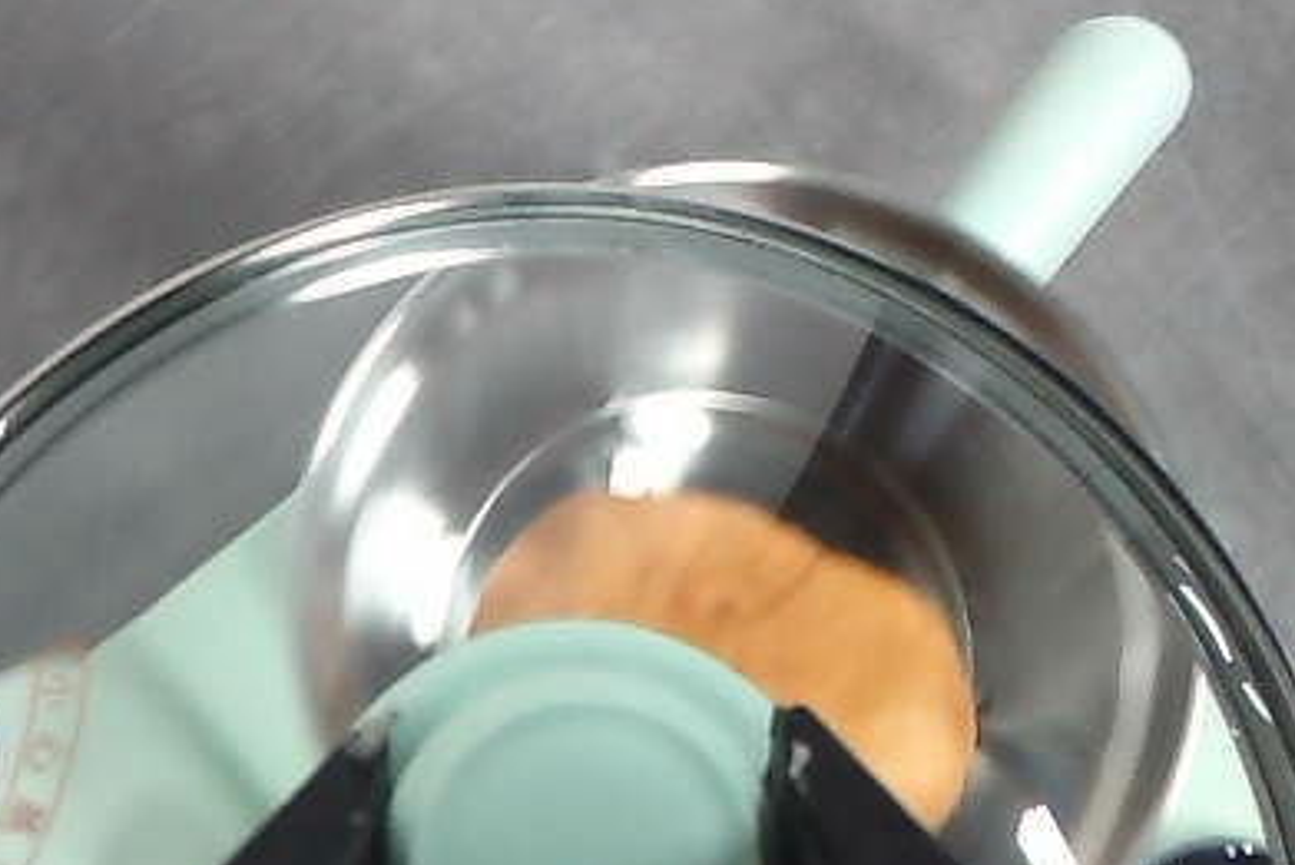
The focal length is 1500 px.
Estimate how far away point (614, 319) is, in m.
0.174
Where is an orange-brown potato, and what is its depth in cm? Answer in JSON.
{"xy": [773, 618], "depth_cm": 17.6}
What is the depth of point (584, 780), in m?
0.108
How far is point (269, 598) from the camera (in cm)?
16.6
